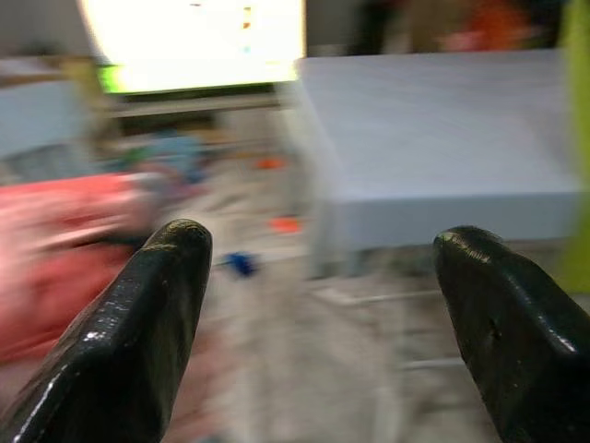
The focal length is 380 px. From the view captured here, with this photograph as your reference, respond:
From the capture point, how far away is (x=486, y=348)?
2.95 inches

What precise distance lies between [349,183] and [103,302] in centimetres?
26.0

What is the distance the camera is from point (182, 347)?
0.251 ft

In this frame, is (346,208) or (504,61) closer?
(346,208)

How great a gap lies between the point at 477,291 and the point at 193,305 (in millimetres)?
61

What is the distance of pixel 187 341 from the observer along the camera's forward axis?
7.9 centimetres

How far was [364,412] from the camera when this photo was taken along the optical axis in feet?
2.917

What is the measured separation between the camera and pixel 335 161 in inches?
13.78

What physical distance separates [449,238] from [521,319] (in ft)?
0.104

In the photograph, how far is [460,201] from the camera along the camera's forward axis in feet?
0.930

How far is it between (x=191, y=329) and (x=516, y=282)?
66 mm

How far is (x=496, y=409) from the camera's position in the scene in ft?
0.234

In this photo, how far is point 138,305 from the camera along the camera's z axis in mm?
61

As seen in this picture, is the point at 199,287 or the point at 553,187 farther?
the point at 553,187

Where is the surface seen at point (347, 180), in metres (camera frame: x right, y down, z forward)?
(0.041, -0.033, 0.313)

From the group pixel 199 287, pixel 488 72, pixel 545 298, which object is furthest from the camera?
pixel 488 72

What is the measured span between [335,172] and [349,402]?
0.763 m

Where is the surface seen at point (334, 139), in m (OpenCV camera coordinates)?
(0.039, -0.087, 0.403)

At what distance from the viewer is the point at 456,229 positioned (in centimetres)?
9.5

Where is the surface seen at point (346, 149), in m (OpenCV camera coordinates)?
(0.049, -0.072, 0.376)

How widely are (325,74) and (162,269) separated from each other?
76.3cm

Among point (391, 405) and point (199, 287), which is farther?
point (391, 405)

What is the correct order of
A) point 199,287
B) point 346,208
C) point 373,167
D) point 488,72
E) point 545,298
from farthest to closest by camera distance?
point 488,72 → point 373,167 → point 346,208 → point 199,287 → point 545,298
